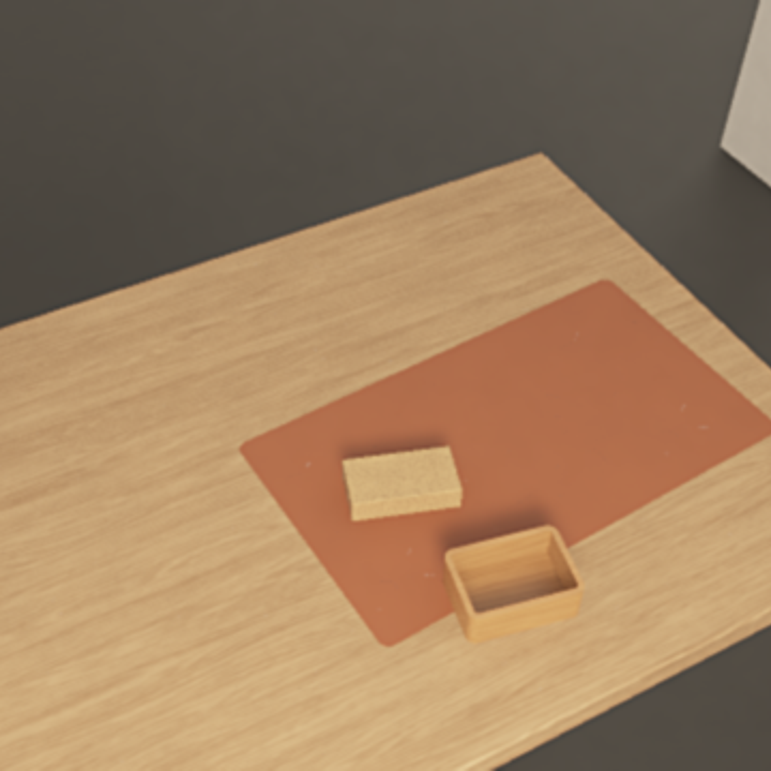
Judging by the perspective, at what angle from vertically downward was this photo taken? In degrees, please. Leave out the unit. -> 43
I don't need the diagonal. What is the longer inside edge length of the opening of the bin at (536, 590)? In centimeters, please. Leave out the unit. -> 9
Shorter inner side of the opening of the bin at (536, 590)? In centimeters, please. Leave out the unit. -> 6
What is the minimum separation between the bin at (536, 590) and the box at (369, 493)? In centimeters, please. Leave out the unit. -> 6
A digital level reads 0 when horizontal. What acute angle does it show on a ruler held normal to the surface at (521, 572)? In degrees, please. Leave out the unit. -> 90
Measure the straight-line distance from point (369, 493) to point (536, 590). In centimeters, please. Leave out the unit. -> 16
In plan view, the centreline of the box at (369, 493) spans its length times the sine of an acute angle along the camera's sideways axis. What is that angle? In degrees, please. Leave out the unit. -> 78
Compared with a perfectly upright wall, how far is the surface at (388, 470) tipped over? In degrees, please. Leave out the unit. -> 90
